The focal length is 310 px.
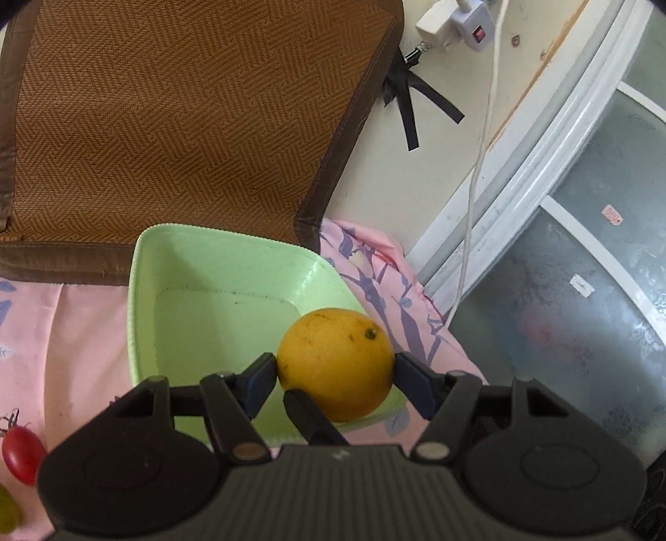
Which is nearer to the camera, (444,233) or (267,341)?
(267,341)

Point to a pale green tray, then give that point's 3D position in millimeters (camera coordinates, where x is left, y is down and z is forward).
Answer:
[217,266], at (101, -16, 241)

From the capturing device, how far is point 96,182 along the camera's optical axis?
0.20 metres

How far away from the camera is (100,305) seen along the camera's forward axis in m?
0.17

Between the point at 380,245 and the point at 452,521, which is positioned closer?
the point at 452,521

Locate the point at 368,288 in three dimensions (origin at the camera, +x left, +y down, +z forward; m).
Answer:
(-0.033, 0.002, 0.366)

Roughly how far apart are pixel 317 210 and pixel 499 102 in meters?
0.35

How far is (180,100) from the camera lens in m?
0.20

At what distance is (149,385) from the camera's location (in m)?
0.08

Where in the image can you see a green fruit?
[8, 512]

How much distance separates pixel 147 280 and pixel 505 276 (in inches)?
18.98

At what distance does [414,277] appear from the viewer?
0.49 metres

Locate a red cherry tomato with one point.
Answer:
[23,453]

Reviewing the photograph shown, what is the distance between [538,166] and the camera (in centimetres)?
39.6

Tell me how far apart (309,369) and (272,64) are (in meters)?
0.25

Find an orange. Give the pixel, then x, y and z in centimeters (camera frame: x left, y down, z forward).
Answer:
[335,362], at (0.2, 3.3, 13.1)

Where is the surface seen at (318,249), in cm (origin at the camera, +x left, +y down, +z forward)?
(2.6, -4.3, 37.1)

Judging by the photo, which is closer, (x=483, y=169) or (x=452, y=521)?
(x=452, y=521)

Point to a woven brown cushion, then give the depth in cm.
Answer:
(166, 124), 20.6 cm

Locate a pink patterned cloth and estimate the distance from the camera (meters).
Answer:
(83, 333), 0.149 meters

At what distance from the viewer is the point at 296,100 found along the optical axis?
0.818ft

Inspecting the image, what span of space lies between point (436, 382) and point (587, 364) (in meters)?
0.41

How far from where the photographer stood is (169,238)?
8.11 inches
